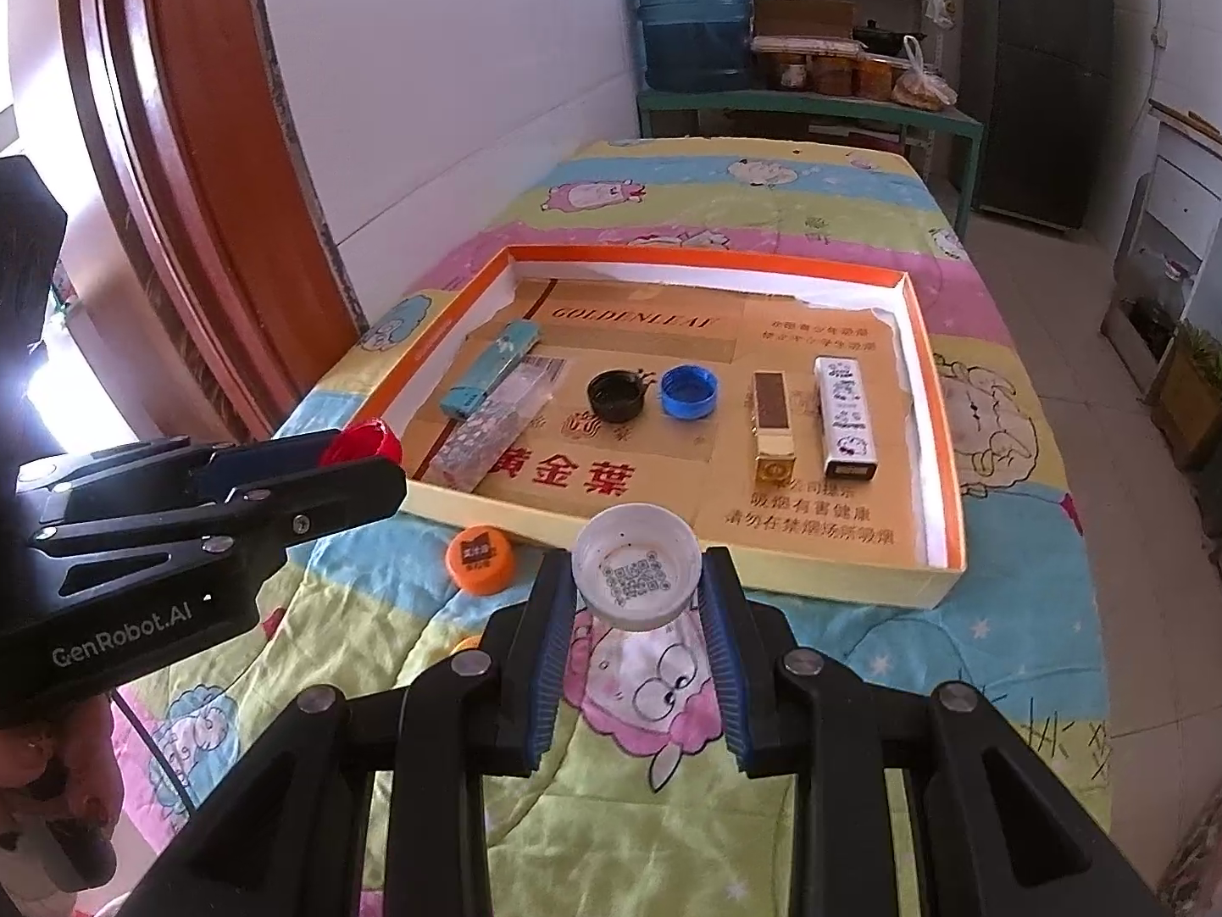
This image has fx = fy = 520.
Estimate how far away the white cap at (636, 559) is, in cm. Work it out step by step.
Physical size ≈ 3.1 cm
Endpoints: (636, 503), (636, 632)
Apparent size = 632 - 503 = 129 px
Distance = focal length · physical size / apparent size = 520 · 3.1 / 129 = 12.5 cm
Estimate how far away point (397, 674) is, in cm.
18.8
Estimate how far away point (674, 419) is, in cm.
27.6
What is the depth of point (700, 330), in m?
0.330
